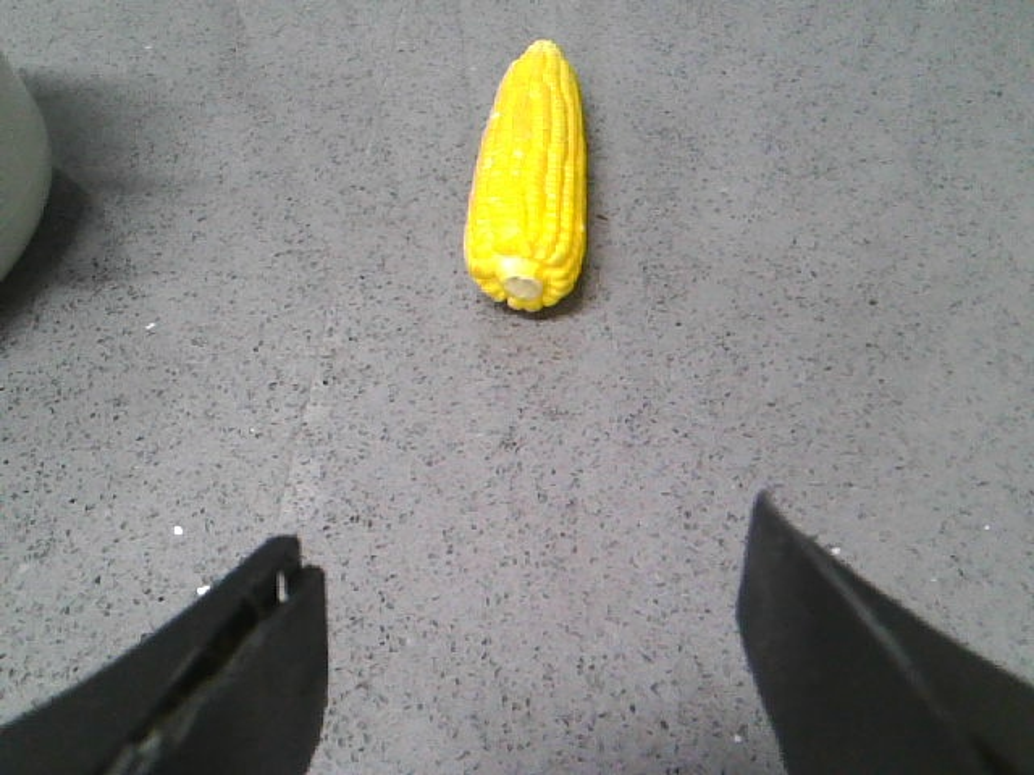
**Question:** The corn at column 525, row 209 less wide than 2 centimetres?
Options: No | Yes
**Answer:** No

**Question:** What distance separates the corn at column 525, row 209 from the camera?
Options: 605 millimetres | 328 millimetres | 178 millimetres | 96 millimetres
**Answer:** 328 millimetres

